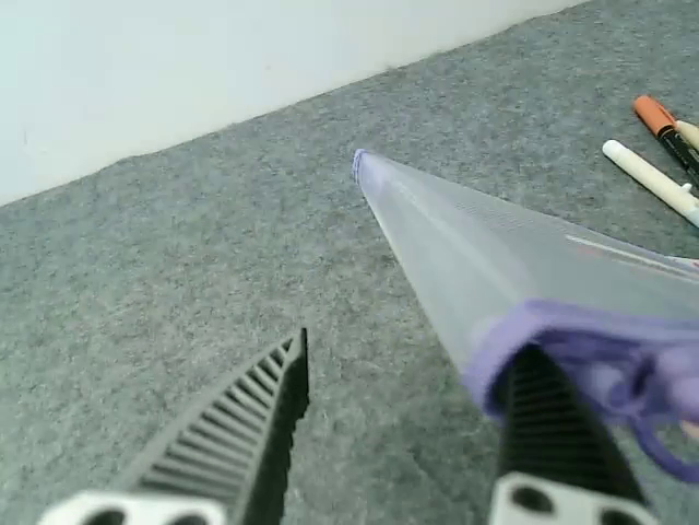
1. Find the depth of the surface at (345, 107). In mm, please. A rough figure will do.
About 467mm
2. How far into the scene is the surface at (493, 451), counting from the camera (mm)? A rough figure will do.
About 237mm
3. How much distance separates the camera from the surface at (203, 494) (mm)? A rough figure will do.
About 78mm
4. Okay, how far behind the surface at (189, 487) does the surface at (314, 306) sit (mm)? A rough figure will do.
About 237mm
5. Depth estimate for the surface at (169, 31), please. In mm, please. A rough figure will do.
About 417mm
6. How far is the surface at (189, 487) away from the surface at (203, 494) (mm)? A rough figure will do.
About 3mm
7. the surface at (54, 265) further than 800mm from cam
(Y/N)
N
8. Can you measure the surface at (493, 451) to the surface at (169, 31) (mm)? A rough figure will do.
About 402mm
